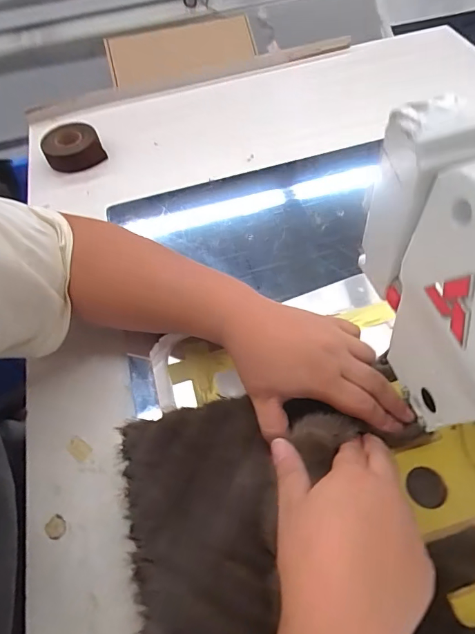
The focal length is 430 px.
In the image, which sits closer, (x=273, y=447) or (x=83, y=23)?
(x=273, y=447)

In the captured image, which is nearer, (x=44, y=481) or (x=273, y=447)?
(x=273, y=447)

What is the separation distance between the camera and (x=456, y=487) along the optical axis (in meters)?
0.345

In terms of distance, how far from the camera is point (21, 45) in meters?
1.015

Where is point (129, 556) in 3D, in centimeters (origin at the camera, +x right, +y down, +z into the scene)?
(-8.8, 19.4, 34.7)

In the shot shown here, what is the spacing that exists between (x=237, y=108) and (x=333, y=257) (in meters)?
0.435

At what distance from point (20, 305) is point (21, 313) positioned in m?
0.012

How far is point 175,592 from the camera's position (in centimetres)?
31.6

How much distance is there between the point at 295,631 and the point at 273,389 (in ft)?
0.583

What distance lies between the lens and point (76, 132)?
2.181ft

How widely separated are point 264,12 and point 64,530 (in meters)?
1.152

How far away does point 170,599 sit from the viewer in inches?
12.41

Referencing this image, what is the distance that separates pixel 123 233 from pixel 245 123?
1.488ft

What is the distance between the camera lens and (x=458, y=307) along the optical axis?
211 millimetres

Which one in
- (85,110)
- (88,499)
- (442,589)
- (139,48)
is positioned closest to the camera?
(442,589)

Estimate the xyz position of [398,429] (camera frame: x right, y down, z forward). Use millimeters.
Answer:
(138, 96, 366)

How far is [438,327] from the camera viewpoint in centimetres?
23.1

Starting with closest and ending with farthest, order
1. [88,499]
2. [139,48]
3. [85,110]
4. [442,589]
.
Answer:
[442,589], [88,499], [85,110], [139,48]

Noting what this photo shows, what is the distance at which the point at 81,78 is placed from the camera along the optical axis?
1.008 meters

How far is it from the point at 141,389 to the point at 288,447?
172mm

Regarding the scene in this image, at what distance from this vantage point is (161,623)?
31.0cm

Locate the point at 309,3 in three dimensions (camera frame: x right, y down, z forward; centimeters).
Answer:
(16.6, -72.0, 98.1)

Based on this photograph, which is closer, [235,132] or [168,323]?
[168,323]
